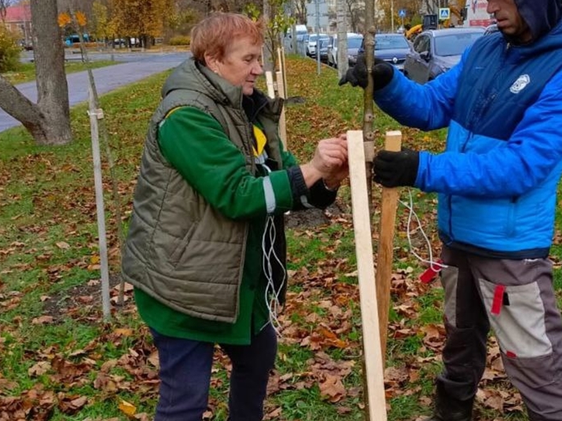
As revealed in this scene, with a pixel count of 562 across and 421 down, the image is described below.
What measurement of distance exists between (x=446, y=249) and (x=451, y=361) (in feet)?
1.88

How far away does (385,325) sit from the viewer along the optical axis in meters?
2.67

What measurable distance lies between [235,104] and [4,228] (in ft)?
21.5

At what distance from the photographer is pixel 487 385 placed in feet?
12.9

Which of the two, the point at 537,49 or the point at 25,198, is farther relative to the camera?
the point at 25,198

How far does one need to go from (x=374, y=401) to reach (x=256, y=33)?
135 centimetres

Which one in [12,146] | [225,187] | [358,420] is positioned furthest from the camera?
[12,146]

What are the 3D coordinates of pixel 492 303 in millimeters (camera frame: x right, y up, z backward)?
(781, -346, -2654)

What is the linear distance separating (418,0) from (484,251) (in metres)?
72.0

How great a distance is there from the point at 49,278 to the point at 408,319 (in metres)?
3.20

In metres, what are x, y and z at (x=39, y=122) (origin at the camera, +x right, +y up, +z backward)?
(-4.39, 1.60, -13.62)

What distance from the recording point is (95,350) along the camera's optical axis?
4745mm

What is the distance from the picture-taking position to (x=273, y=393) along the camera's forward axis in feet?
13.3

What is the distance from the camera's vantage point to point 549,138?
2.33m

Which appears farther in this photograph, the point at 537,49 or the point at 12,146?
the point at 12,146

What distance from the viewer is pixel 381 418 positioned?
218cm

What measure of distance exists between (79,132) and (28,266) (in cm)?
899

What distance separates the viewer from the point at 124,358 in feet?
15.0

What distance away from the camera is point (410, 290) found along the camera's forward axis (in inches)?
208

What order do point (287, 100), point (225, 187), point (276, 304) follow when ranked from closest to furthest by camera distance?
point (225, 187), point (276, 304), point (287, 100)

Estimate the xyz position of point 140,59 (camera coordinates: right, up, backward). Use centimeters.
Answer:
(-919, 993, -4869)

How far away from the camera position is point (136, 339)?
4866 millimetres
